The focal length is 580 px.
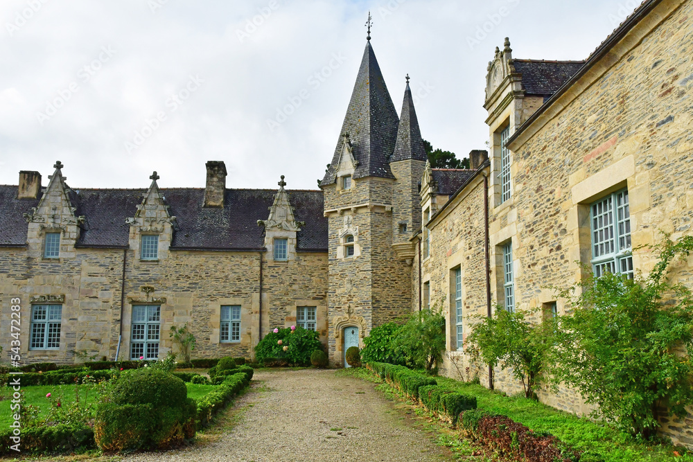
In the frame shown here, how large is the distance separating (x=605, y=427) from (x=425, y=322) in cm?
911

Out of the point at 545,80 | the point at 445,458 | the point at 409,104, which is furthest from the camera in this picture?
the point at 409,104

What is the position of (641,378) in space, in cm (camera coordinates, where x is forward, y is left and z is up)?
(570, -290, -145)

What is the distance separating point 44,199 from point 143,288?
17.7 feet

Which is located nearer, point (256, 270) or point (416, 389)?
point (416, 389)

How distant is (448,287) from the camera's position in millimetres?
14875

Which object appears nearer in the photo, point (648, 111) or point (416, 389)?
point (648, 111)

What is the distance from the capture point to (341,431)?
8664 mm

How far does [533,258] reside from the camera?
939 cm

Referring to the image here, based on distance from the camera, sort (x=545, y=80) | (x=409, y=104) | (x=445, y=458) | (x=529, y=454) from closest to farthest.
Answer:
(x=529, y=454), (x=445, y=458), (x=545, y=80), (x=409, y=104)

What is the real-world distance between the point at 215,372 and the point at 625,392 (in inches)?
494

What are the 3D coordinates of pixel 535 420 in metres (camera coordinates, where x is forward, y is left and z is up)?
(7.25, -2.36, -2.38)

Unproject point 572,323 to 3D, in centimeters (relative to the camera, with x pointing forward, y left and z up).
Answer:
(680, -265, -109)

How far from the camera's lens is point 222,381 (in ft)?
46.8

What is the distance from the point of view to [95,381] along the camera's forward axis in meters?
15.1

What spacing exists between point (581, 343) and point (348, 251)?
15.6 metres

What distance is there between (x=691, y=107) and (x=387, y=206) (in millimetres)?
16028

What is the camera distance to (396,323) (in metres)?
19.6

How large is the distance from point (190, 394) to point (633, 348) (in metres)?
9.46

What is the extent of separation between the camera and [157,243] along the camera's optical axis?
910 inches

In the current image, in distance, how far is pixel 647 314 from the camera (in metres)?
5.89

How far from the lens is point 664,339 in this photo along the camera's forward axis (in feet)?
18.1
